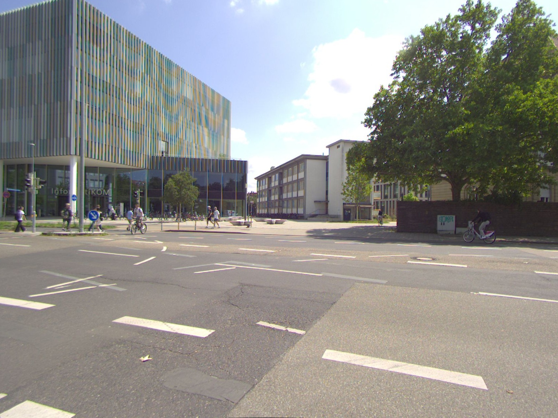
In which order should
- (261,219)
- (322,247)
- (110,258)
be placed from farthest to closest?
1. (261,219)
2. (322,247)
3. (110,258)

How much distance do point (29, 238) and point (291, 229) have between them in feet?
54.2

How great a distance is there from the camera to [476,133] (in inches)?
780

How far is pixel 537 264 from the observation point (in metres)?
9.36

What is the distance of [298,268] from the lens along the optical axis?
812cm

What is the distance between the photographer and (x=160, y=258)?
928cm

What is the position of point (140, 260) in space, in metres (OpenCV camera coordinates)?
(-3.61, 1.30, 8.80)

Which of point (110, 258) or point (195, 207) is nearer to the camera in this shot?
point (110, 258)

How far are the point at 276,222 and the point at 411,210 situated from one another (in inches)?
493

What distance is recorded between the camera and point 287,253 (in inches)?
409

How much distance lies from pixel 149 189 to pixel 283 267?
53821 mm

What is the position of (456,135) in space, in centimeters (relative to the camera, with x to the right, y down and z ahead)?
(1052, -418, 2081)

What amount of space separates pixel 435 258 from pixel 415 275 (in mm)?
2877

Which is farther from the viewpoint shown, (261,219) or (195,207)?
(195,207)

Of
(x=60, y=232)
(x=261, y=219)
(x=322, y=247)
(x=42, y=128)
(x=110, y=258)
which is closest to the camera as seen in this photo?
(x=110, y=258)

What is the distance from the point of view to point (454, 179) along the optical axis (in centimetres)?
2856

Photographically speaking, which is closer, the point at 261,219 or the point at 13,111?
the point at 261,219

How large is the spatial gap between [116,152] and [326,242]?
45741mm

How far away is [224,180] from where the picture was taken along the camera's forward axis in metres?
60.4

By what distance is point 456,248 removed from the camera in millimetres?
13012

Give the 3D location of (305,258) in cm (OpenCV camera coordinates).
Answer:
(72, 133, 957)

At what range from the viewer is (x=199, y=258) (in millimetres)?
9227

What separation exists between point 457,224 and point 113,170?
50.7m
